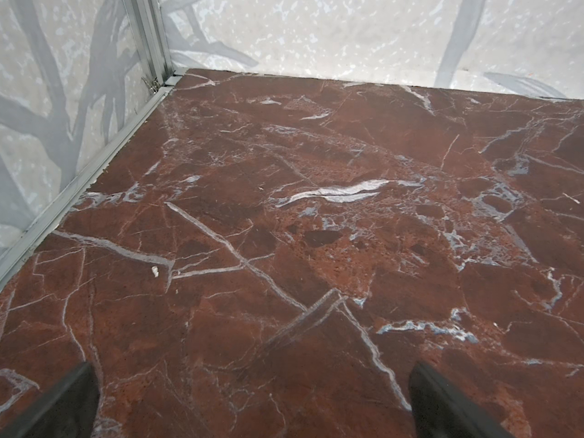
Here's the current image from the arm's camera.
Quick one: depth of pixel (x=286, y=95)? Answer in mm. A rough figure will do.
363 mm

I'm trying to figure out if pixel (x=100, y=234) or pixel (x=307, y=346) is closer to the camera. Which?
pixel (x=307, y=346)

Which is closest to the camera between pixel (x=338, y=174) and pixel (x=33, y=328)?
pixel (x=33, y=328)

